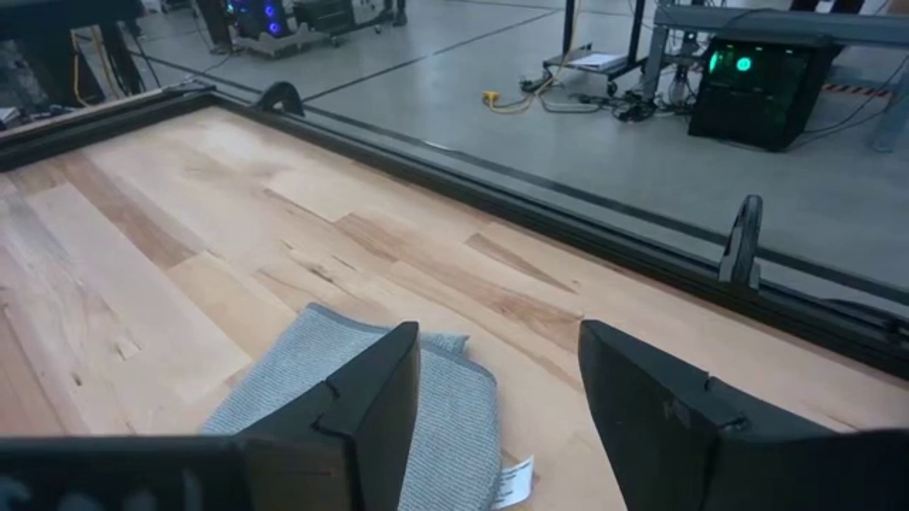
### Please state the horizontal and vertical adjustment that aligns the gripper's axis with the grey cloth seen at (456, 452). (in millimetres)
left 10, down 114

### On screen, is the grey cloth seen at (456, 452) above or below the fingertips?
below

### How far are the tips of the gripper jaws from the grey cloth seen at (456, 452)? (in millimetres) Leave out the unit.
141

